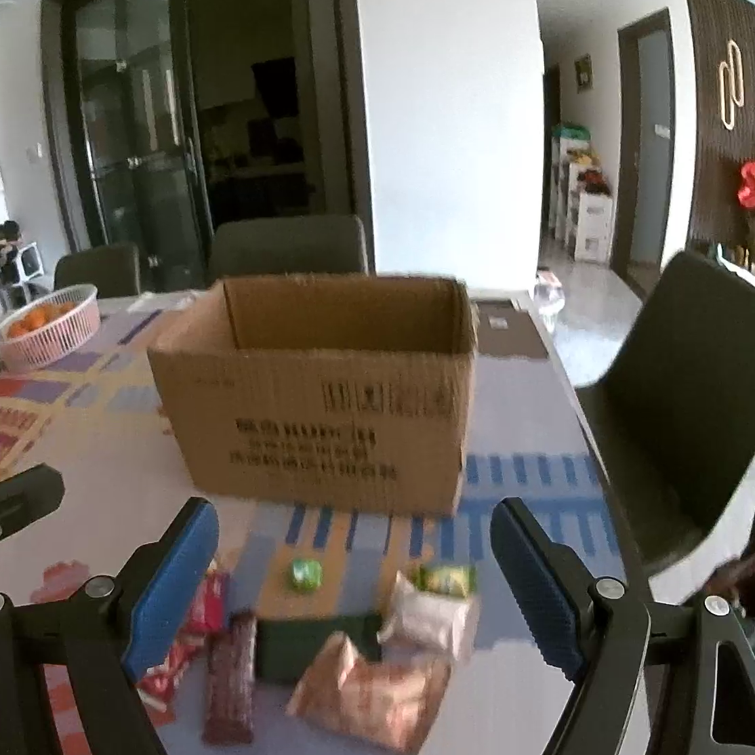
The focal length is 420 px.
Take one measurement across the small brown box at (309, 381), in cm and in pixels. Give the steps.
Actual size ≈ 20.2 cm
Edge pixels: (300, 502), (317, 276)
Apparent size = √((317 - 300)² + (502 - 276)²) = 227 px
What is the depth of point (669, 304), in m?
0.602
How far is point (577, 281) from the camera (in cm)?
275.2
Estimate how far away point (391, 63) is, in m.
1.071
